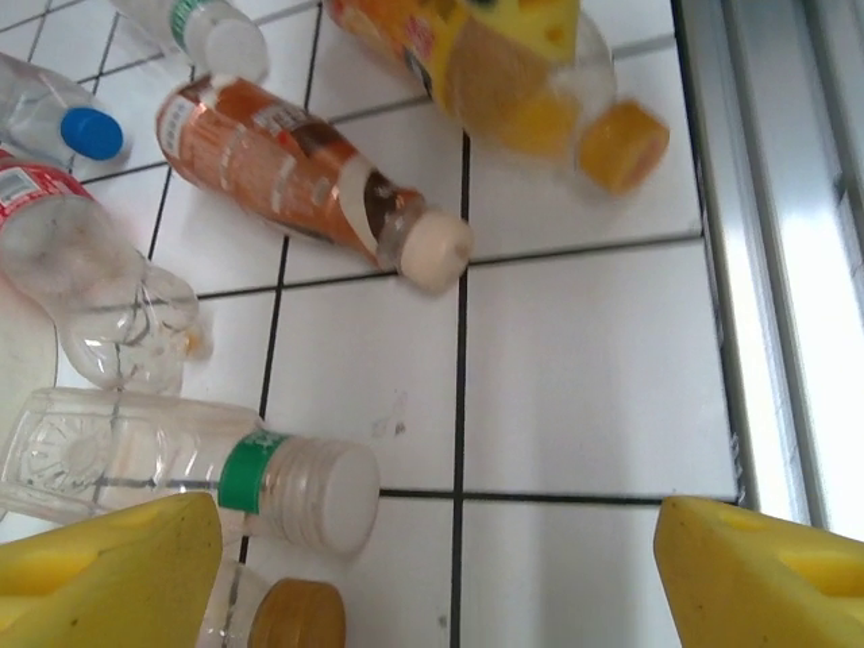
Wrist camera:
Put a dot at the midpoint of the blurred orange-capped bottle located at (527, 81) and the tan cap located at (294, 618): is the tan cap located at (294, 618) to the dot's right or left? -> Left.
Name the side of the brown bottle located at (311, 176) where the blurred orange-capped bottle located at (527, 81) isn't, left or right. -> Left.
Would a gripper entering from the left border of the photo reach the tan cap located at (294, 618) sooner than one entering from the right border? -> Yes.
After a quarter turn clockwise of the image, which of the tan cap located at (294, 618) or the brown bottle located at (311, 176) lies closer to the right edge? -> The brown bottle.
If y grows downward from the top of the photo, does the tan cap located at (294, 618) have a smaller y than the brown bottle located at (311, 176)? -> No.
